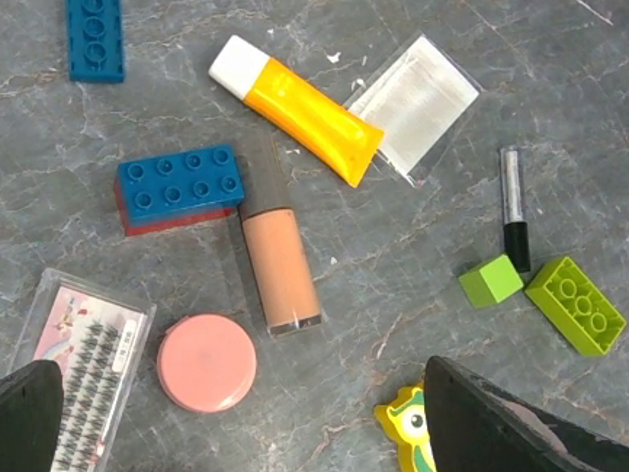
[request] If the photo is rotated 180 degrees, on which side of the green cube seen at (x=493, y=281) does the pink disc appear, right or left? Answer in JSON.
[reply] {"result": "right"}
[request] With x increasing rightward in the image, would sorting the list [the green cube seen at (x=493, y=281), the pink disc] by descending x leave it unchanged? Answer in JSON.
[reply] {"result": "yes"}
